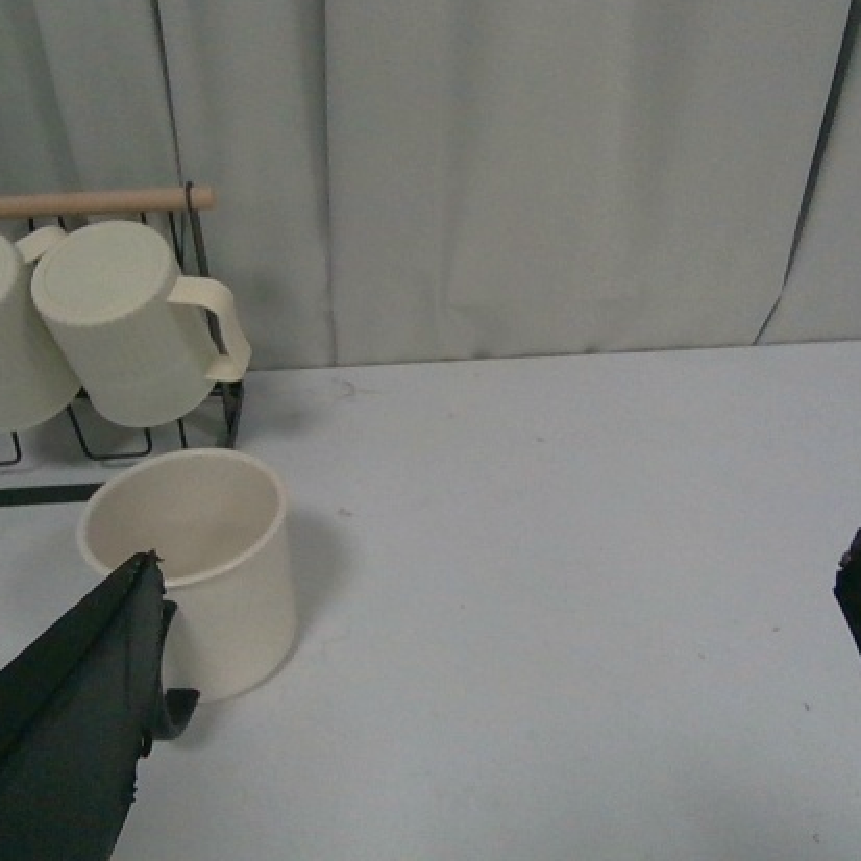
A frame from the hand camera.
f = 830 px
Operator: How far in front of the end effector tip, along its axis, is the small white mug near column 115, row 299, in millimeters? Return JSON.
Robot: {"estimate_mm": 307}
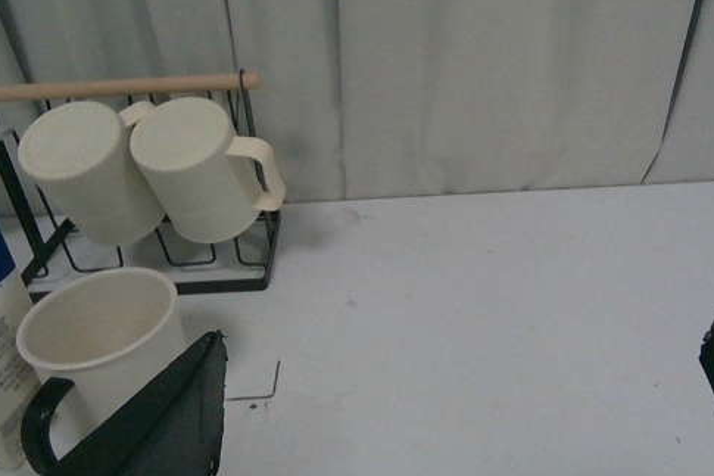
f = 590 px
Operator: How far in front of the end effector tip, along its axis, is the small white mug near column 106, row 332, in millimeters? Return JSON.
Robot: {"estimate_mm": 239}
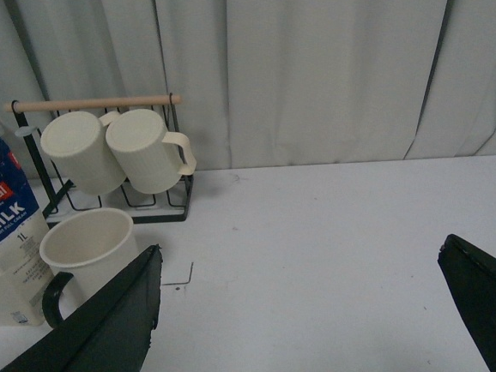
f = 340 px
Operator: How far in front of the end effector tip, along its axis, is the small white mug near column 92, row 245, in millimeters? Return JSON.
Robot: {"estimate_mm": 240}
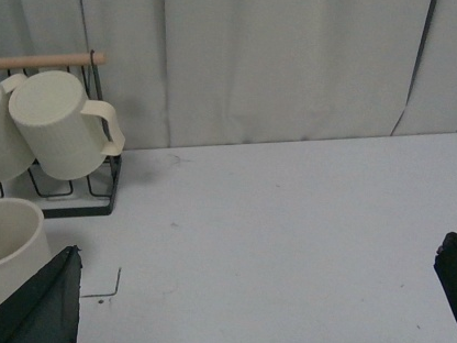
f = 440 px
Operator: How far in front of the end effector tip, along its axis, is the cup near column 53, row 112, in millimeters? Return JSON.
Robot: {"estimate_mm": 305}
